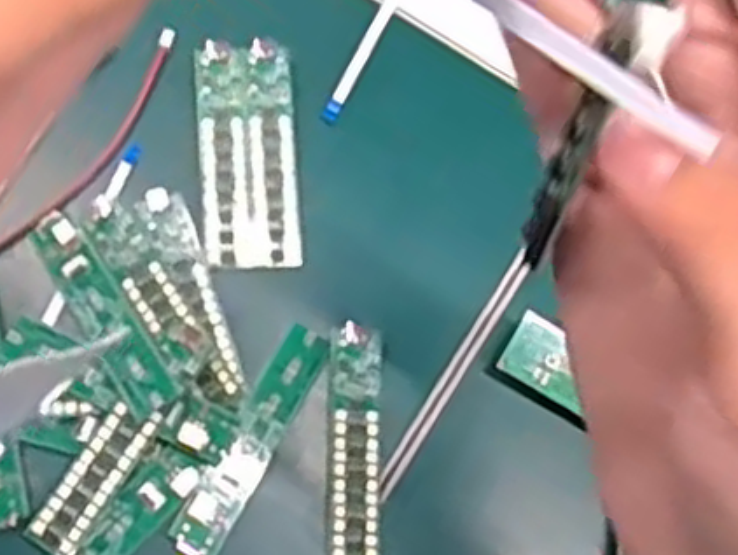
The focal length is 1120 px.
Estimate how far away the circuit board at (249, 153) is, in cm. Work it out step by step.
Opposite edges: (241, 46), (253, 269)
True span ≈ 8.2 cm
Span in pixels = √((253 - 241)² + (269 - 46)²) = 223 px
Depth = focal length · true span / span in pixels = 1120 · 8.2 / 223 = 41.2 cm
